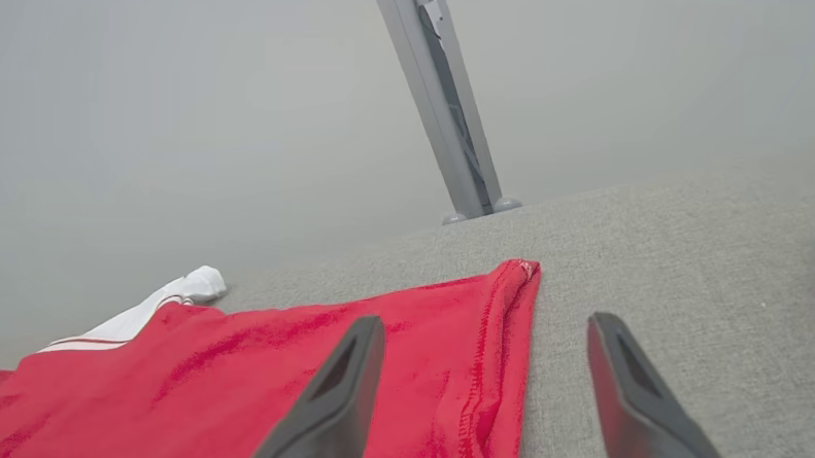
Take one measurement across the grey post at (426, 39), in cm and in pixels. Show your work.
Physical size ≈ 7.2 cm
Edge pixels: (396, 49), (455, 30)
Apparent size = √((455 - 396)² + (49 - 30)²) = 62 px
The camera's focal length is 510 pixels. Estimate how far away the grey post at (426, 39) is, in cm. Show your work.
Depth = focal length · physical size / apparent size = 510 · 7.2 / 62 = 59.2 cm
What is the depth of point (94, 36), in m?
0.605
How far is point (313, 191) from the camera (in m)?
0.701
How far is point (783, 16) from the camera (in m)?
0.538
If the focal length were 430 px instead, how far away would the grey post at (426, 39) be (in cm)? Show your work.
Depth = focal length · physical size / apparent size = 430 · 7.2 / 62 = 49.9 cm
